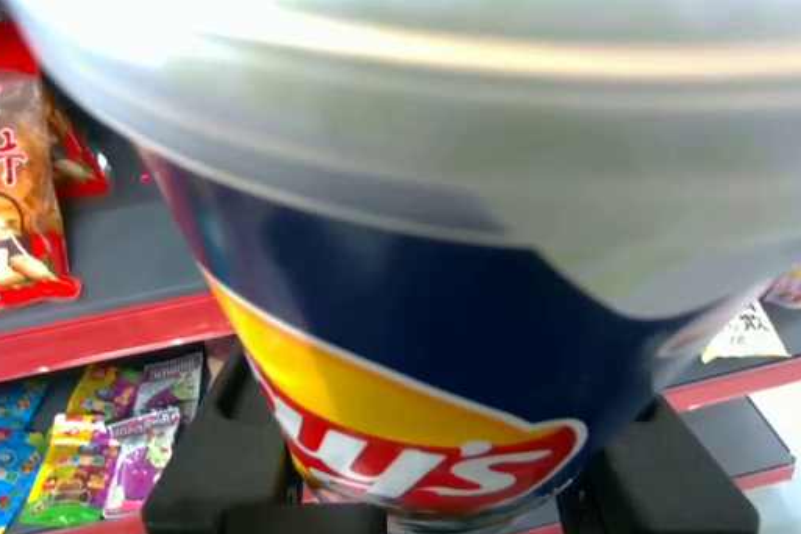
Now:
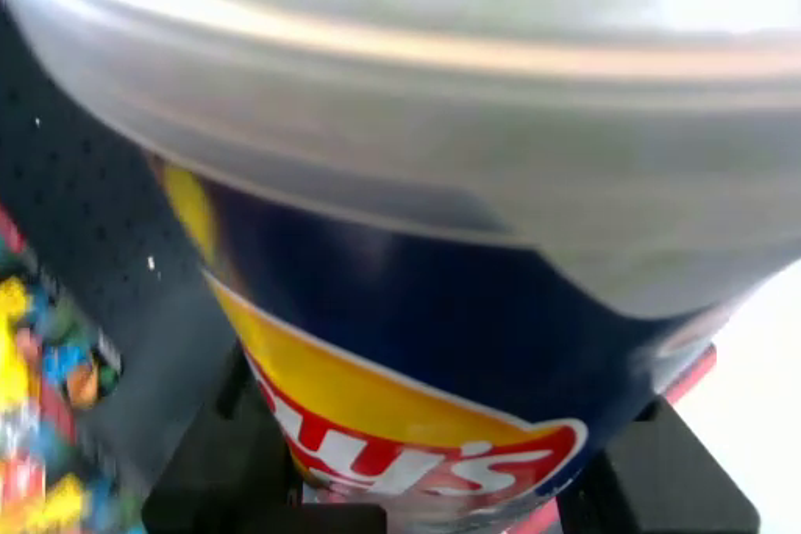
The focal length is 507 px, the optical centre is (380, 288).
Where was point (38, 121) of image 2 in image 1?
out of view
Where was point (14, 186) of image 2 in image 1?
out of view
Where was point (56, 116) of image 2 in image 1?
out of view
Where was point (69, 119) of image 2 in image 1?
out of view
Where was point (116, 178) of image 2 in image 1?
out of view
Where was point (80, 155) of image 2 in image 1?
out of view
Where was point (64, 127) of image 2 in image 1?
out of view
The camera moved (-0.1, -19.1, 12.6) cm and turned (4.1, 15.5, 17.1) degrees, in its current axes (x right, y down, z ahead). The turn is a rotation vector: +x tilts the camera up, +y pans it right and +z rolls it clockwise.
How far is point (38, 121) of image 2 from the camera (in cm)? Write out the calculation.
Match in image 1: out of view, so can't triangulate
Depth ≈ 38.0 cm
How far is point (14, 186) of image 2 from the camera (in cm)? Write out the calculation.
Match in image 1: out of view, so can't triangulate
Depth ≈ 39.3 cm
